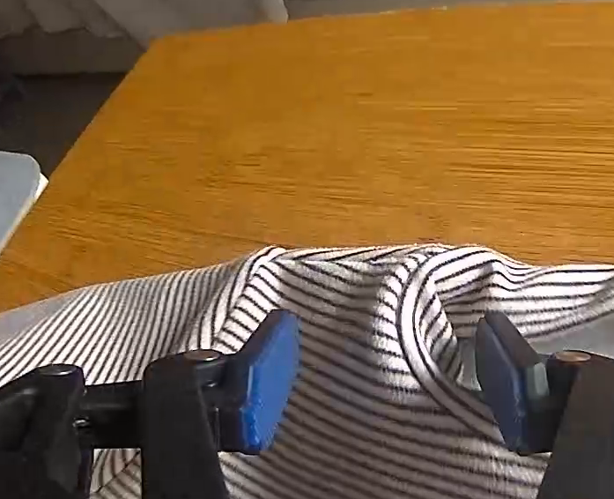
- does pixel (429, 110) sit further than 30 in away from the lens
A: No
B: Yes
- A: No
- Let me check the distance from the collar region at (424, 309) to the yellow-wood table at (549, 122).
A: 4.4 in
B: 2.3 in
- A: 4.4 in
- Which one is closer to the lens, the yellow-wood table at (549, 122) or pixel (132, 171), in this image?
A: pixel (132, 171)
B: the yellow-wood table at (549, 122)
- B: the yellow-wood table at (549, 122)
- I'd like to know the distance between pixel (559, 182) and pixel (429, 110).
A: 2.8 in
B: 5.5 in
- A: 2.8 in
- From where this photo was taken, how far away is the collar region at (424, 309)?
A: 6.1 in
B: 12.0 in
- A: 6.1 in
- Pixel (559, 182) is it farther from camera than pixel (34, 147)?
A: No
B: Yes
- A: No
